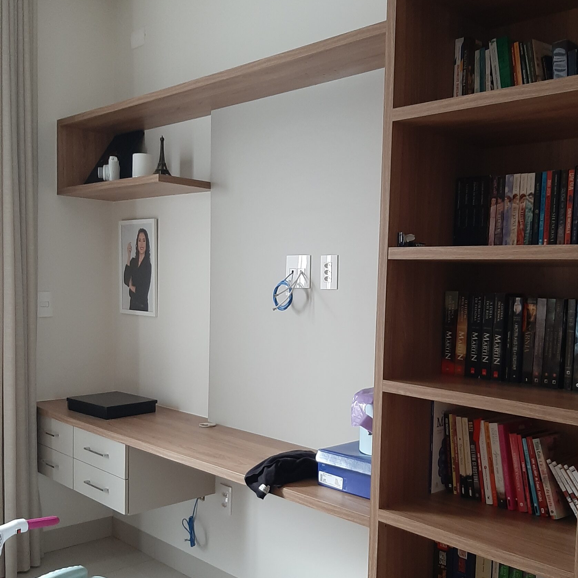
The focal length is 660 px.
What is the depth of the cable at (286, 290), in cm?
251.8
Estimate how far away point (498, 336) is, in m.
1.77
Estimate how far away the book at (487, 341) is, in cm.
180.3
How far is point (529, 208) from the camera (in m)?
1.71
